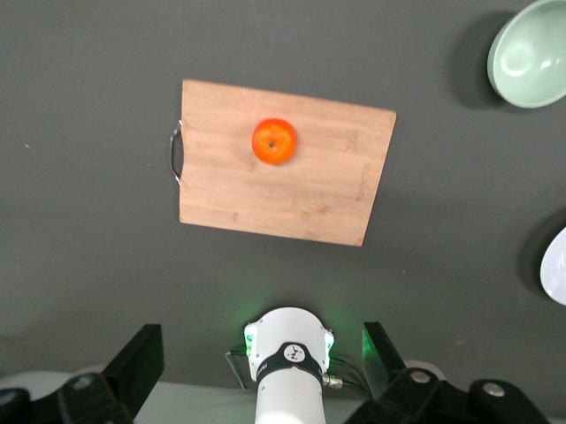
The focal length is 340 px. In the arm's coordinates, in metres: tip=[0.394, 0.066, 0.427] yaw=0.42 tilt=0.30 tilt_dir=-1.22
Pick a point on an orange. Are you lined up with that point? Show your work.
Orange: at (275, 140)
Where the gripper would land: (282, 162)
Gap right in the picture ≈ -0.009 m
Gap up in the picture ≈ 0.033 m
Picture right, in the arm's axes = (cos(yaw), sin(yaw)) = (cos(0.42), sin(0.42)) = (0.913, 0.408)
Picture up, in the arm's axes = (-sin(yaw), cos(yaw)) = (-0.408, 0.913)
Move = gap right × picture right + gap up × picture up = -0.009 × (0.913, 0.408) + 0.033 × (-0.408, 0.913) = (-0.022, 0.026) m
Goal = tip + move = (0.394, 0.066) + (-0.022, 0.026) = (0.372, 0.092) m
Distance to move = √((-0.022)² + 0.026²) = 0.034 m
Lined up (within 0.02 m)? 0.034 ≥ 0.02, so no
